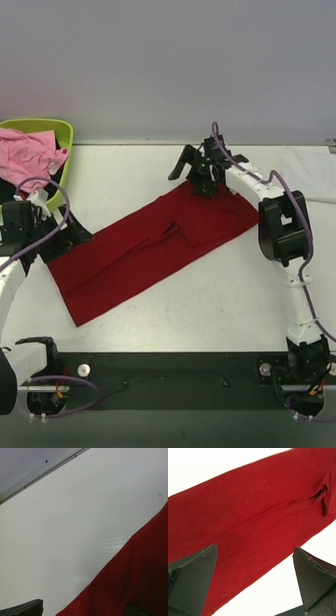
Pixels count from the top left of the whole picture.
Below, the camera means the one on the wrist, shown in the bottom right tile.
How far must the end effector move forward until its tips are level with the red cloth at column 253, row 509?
0.125 meters in the pointing direction.

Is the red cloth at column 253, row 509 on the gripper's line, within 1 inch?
no

